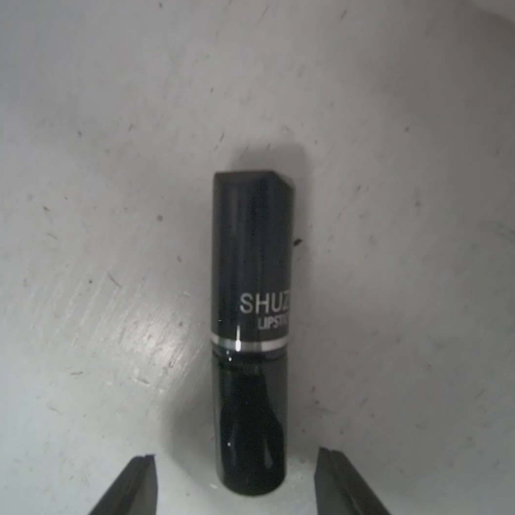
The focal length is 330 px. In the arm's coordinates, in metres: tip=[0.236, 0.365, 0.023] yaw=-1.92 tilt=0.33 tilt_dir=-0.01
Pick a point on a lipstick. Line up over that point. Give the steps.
Lipstick: at (250, 328)
Spot straight below the gripper: (230, 468)
Gap right in the image ~ 0.006 m
Gap up in the image ~ 0.040 m
Image right, in the arm's axes = (cos(yaw), sin(yaw)) = (cos(-1.92), sin(-1.92)) = (-0.342, -0.940)
Image up, in the arm's axes = (-sin(yaw), cos(yaw)) = (0.940, -0.342)
Move = gap right * image right + gap up * image up = 0.006 * (-0.342, -0.940) + 0.040 * (0.940, -0.342) = (0.036, -0.019) m
New position = tip + move = (0.236, 0.365) + (0.036, -0.019) = (0.272, 0.346) m
Distance to move = sqrt(0.036**2 + (-0.019)**2) = 0.041 m
Lined up already (within 0.02 m)? 0.041 >= 0.02, so no
